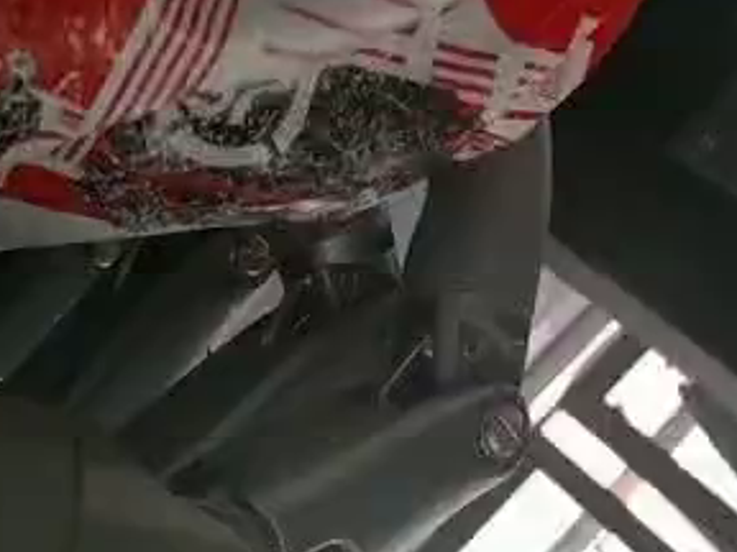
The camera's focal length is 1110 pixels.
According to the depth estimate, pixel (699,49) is 15.9in from the camera.
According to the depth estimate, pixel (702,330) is 14.3in from the camera.
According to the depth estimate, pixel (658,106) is 15.7in from the camera.
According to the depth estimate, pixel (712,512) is 106.4in from the camera.
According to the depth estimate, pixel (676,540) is 106.5in from the camera.
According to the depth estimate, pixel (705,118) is 15.4in from the camera.
